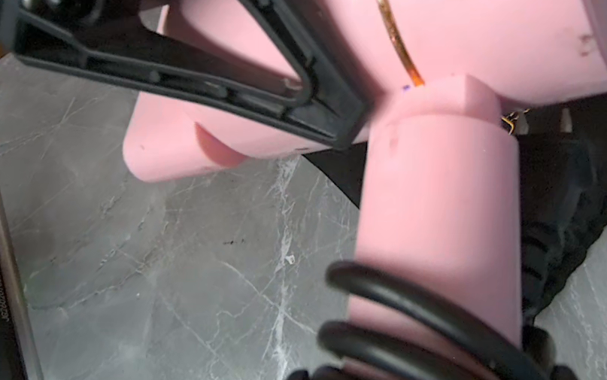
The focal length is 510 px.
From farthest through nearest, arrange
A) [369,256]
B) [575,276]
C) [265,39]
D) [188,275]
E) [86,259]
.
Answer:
[86,259] > [188,275] > [575,276] > [265,39] > [369,256]

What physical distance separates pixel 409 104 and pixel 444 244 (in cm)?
2.8

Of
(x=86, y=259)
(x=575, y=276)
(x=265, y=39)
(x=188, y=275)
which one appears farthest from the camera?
(x=86, y=259)

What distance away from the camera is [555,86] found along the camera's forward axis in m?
0.087

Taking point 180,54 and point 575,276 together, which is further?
point 575,276

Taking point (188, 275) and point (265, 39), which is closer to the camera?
point (265, 39)

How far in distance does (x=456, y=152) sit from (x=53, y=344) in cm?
45.2

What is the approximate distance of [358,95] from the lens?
0.321 feet

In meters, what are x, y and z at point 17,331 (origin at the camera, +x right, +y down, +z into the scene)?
(-0.214, 0.098, 0.492)

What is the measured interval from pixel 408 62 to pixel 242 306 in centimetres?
33.6

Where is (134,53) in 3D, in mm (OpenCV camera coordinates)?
(-36, -29, 122)

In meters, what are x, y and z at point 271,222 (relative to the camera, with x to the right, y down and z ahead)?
(-0.020, 0.021, 0.423)

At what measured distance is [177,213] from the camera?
0.465 m

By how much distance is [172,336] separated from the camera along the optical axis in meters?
0.428

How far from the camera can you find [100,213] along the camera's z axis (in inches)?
19.63

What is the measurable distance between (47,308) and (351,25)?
45.3 centimetres

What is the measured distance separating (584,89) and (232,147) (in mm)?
92

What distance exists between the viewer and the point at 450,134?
0.088 m

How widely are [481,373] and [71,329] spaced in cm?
44.4

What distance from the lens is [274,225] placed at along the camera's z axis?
42.2 cm

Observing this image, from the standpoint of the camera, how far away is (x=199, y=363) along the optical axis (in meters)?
0.412

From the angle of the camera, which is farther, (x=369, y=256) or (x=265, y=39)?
(x=265, y=39)

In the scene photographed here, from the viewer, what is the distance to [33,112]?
1.905 feet
